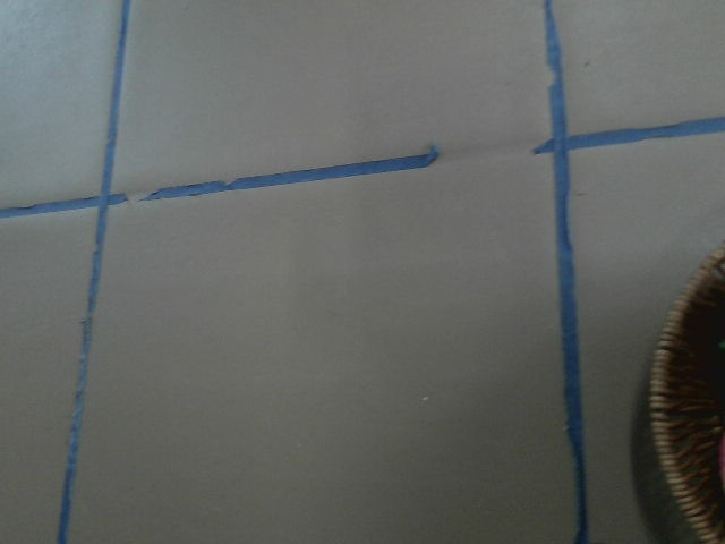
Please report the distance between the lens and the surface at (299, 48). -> About 0.451 m
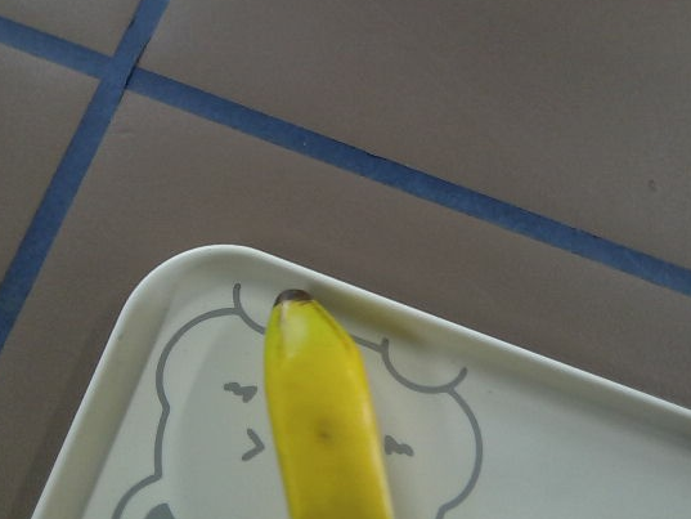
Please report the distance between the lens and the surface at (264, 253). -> About 0.212 m
